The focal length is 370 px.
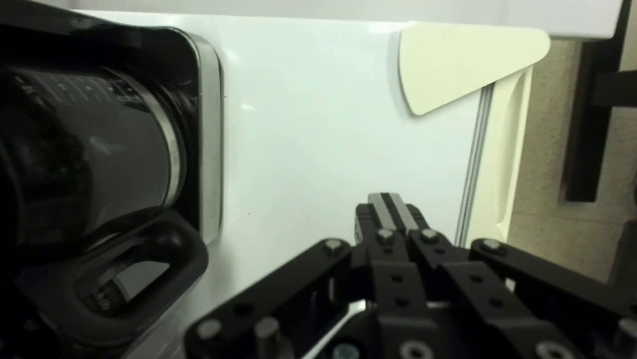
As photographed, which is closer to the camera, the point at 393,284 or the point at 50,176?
the point at 393,284

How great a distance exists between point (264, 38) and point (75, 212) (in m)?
0.206

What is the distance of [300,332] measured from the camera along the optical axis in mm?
103

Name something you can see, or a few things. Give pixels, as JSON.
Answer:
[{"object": "dark glass carafe", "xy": [125, 150]}]

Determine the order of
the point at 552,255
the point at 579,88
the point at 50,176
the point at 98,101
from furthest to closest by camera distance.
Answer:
the point at 552,255 → the point at 579,88 → the point at 98,101 → the point at 50,176

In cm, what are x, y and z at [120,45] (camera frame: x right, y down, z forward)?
(-14.8, -10.2, 27.4)

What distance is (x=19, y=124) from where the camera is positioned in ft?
0.578

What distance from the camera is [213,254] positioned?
0.363 m

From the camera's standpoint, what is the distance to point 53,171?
0.606ft

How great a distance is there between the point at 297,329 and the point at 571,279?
0.080m

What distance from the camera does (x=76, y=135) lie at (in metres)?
0.197

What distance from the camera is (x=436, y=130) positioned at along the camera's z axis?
12.04 inches

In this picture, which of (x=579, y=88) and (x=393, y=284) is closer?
(x=393, y=284)

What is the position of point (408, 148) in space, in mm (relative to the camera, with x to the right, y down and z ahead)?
(78, -27, 313)

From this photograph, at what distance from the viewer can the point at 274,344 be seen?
0.086 meters

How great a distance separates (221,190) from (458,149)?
0.213 metres

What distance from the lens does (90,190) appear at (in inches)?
7.98
